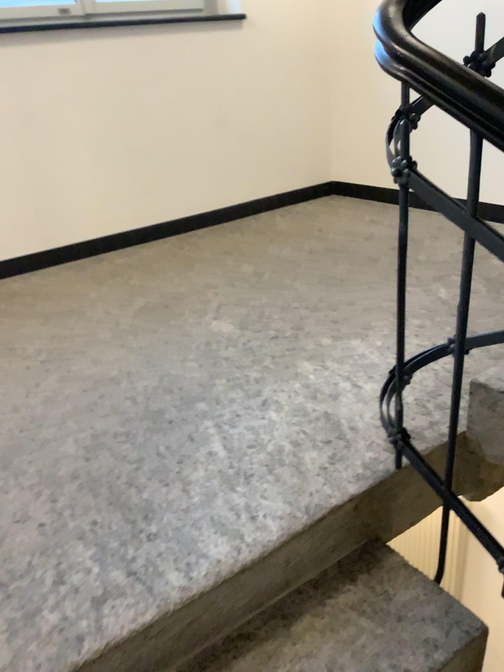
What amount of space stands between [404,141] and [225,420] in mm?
835

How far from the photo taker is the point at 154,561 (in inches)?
43.4

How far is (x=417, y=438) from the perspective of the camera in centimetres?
148

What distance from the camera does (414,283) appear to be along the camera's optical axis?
2.18m

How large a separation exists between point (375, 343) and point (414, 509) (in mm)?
601

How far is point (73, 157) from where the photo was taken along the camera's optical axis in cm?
283

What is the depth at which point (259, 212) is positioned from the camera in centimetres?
354

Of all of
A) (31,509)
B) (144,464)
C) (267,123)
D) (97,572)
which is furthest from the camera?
(267,123)

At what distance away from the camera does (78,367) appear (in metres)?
1.88

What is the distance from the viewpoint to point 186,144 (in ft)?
10.4

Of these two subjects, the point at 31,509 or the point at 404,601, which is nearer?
the point at 404,601

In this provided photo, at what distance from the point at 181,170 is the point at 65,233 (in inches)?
29.3

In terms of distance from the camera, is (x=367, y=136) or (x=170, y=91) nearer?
(x=170, y=91)

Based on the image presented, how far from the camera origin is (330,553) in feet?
4.06

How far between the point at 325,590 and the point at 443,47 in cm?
264

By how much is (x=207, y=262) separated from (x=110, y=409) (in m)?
1.29

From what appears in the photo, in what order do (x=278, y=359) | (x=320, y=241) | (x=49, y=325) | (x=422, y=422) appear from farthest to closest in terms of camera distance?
1. (x=320, y=241)
2. (x=49, y=325)
3. (x=278, y=359)
4. (x=422, y=422)

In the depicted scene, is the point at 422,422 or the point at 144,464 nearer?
the point at 144,464

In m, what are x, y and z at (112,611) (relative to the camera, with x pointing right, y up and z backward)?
(-0.25, -0.50, -1.01)

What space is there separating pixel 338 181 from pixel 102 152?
1585mm

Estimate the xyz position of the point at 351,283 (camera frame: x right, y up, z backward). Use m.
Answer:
(0.42, 0.19, -2.34)

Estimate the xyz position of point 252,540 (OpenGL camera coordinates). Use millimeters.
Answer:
(2, -425, -1132)

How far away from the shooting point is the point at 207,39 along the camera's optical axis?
3.03m
